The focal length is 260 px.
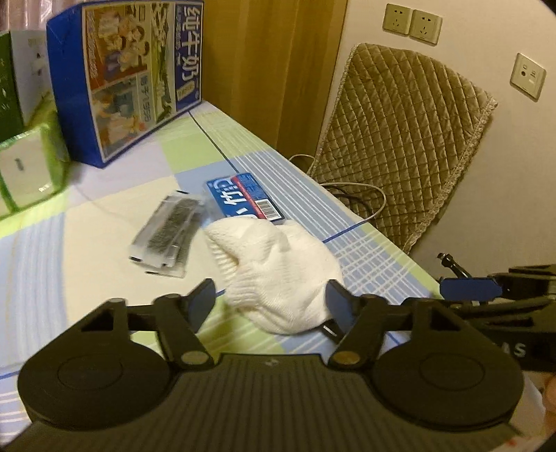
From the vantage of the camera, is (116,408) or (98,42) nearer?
(116,408)

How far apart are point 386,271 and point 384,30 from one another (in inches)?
27.27

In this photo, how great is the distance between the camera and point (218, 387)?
4.9 cm

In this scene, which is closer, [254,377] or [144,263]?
[254,377]

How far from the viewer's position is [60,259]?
188 mm

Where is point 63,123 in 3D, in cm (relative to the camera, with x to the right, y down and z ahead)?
(-29.4, -13.7, 25.9)

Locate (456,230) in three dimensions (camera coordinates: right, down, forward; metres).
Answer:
(0.528, 0.029, 0.606)

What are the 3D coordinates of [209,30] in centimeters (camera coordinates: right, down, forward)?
(-13.3, -40.5, 43.1)

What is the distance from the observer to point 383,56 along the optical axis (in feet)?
1.76

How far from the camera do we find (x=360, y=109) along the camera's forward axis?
0.65m

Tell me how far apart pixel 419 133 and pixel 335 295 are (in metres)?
0.58

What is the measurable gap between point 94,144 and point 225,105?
38.1 cm

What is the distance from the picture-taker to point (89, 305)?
0.17 metres

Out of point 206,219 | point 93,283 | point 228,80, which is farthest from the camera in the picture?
point 228,80

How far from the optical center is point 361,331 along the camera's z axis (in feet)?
0.24

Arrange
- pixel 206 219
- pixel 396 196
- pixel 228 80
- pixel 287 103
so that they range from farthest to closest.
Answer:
pixel 287 103
pixel 396 196
pixel 228 80
pixel 206 219

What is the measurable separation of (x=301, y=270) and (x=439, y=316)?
0.11 m

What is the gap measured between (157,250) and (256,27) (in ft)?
1.85

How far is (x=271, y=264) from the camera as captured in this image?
15.7 centimetres

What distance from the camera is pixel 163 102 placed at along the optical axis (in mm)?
375

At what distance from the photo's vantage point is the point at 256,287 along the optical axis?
5.97 inches

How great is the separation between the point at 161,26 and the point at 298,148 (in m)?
0.64
